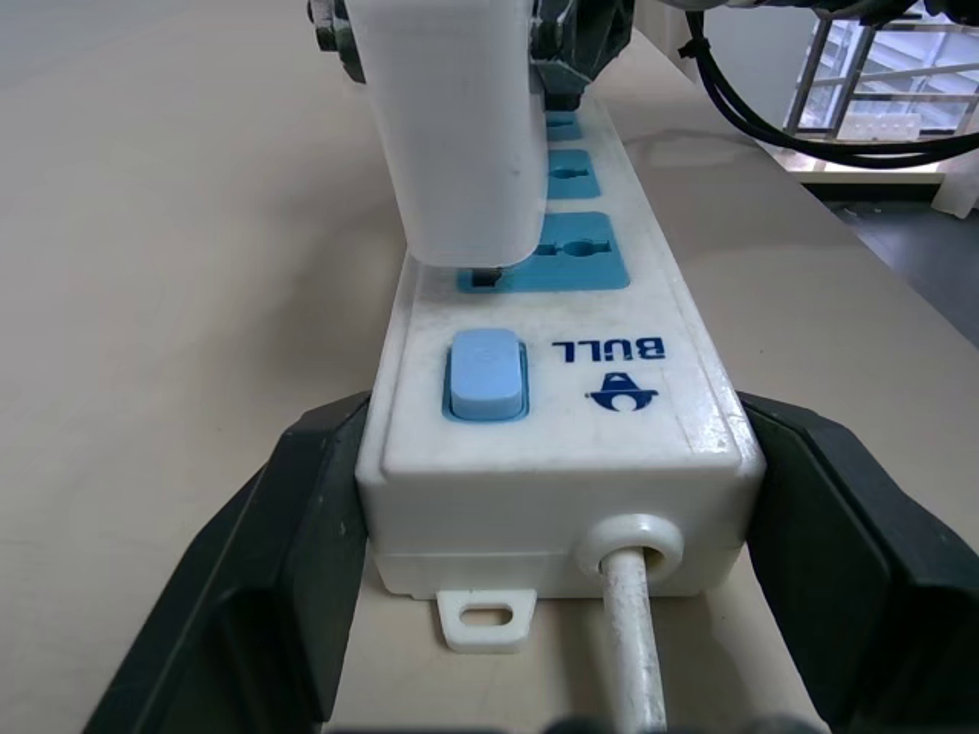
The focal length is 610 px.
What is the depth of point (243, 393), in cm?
14.5
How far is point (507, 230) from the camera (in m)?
0.10
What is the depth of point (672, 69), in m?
0.37
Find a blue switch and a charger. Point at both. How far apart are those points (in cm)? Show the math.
Blue switch: pixel (484, 373), depth ~ 9.3 cm
Charger: pixel (453, 138), depth ~ 8.4 cm
Difference across the image ~ 3.3 cm
Depth difference = 9.3 - 8.4 = 0.9 cm
Total distance = sqrt(difference across the image**2 + depth difference**2) = sqrt(3.3**2 + 0.9**2) = 3.4 cm
